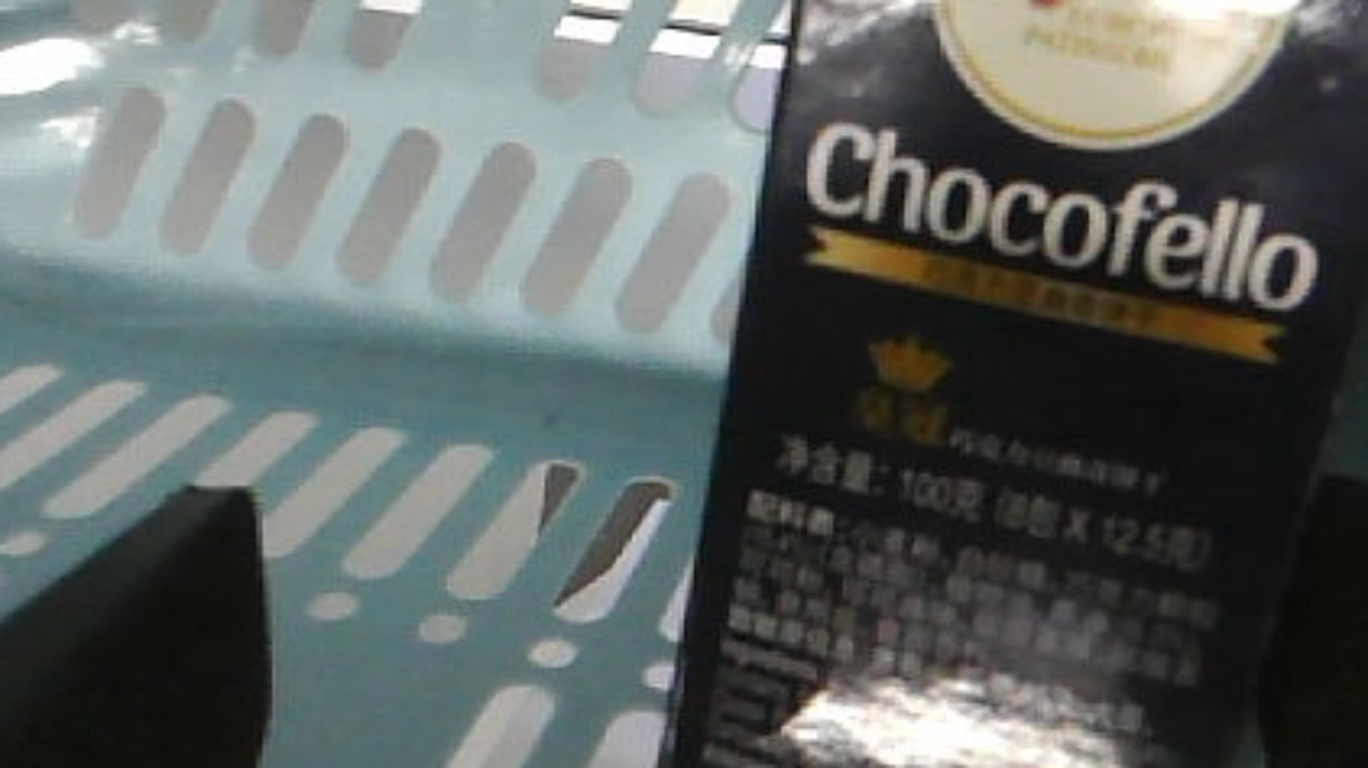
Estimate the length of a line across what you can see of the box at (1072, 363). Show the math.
Physical size ≈ 3.9 cm
Endpoints: (741, 305), (1332, 409)
Size in pixels = √((1332 - 741)² + (409 - 305)²) = 600 px
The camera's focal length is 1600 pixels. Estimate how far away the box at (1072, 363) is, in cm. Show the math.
Depth = focal length · physical size / size in pixels = 1600 · 3.9 / 600 = 10.4 cm
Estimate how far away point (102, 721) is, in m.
0.094
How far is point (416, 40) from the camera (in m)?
0.292
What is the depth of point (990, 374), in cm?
10.6
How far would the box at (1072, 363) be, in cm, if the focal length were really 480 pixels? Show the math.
Depth = focal length · physical size / size in pixels = 480 · 3.9 / 600 = 3.1 cm
